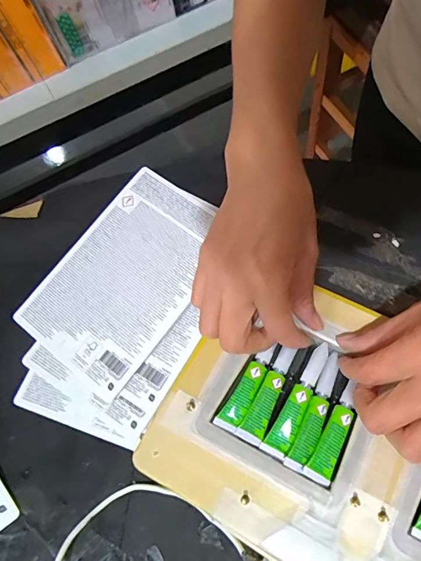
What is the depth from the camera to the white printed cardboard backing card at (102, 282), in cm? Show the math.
Edges: (199, 198), (60, 362)
Physical size parallel to the image plane: about 17.6 cm
Size in pixels = sqrt((199 - 60)^2 + (362 - 198)^2) = 215 px
Focal length: about 400 px
Depth = focal length * physical size / size in pixels = 400 * 17.6 / 215 = 32.7 cm
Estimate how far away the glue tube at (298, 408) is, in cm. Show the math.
Edges: (328, 350), (269, 454)
Physical size parallel to the image plane: about 8.1 cm
Size in pixels = sqrt((328 - 269)^2 + (454 - 350)^2) = 120 px
Depth = focal length * physical size / size in pixels = 400 * 8.1 / 120 = 27.0 cm
